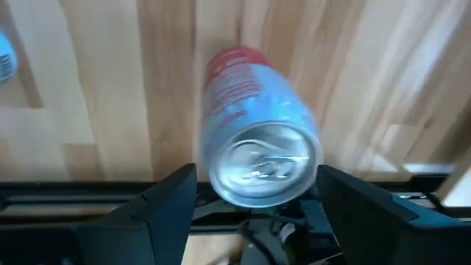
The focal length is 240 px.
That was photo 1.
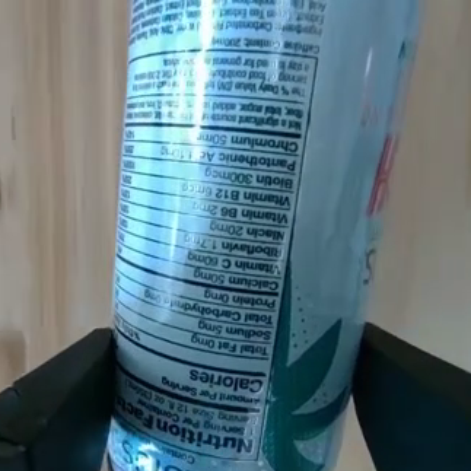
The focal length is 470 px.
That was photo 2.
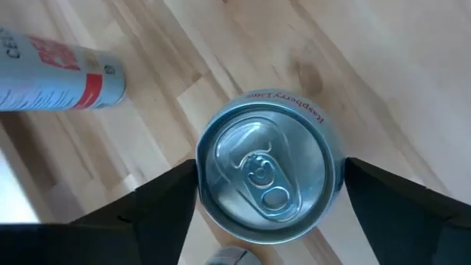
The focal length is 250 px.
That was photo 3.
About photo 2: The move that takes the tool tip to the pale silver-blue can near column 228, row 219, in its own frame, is 0.3 centimetres left, 3.6 centimetres up and 2.0 centimetres back.
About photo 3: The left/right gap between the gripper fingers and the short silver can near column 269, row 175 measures 0.3 centimetres left.
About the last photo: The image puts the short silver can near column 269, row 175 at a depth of 9.5 centimetres.
